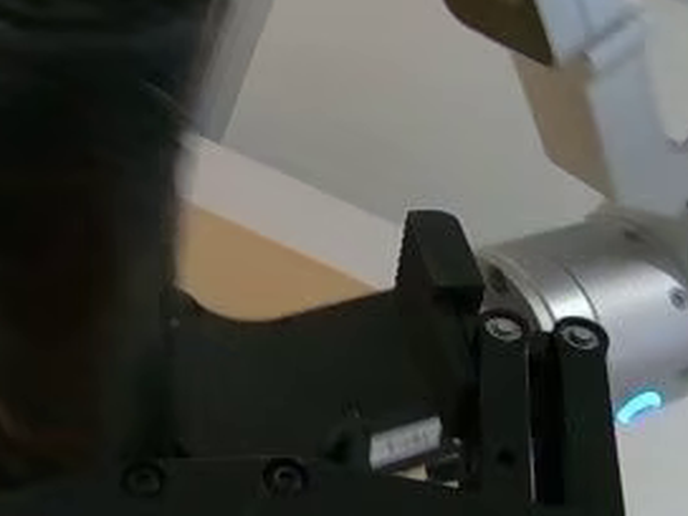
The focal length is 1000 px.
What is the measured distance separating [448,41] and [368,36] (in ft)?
0.194

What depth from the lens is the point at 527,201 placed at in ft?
2.611

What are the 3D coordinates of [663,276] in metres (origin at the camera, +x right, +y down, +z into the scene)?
(0.085, 0.004, 0.290)

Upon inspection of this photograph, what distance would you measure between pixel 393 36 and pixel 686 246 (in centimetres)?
49.3

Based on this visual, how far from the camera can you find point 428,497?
12.0 centimetres

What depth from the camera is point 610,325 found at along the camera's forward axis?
11.02 inches

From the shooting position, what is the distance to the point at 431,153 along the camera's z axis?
0.788 m

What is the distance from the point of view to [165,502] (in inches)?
4.48

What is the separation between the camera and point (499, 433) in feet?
0.493

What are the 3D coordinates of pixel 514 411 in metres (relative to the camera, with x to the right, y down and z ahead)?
(0.024, 0.022, 0.153)

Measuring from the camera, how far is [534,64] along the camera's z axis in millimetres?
245

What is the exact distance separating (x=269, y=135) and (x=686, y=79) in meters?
0.302

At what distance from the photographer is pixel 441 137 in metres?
0.781

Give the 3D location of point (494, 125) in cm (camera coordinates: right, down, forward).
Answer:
(11.0, -10.1, 77.2)

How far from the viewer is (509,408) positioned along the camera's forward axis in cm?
15.3
